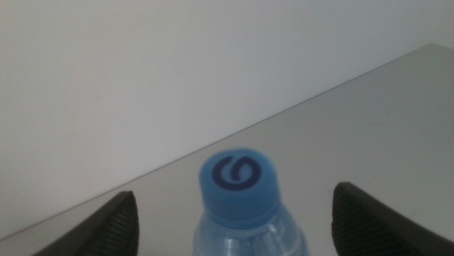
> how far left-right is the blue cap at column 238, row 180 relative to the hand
0.9 centimetres to the right
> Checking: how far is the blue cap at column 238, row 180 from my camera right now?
35.7 centimetres
